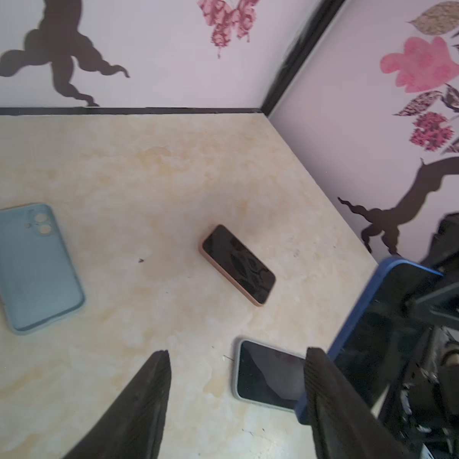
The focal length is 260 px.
Prompt: If the gripper heads right from where it is now, is it moving toward the pale blue phone case at (30,266)?
Response: No.

Prompt: Keeping the pink-cased phone where it is, which way must the pale blue phone case at (30,266) be moved to reach it, right or left?
Response: Right.

Prompt: If the pale blue phone case at (30,266) is the reference, is the pink-cased phone farther from the camera or closer?
Response: Farther.

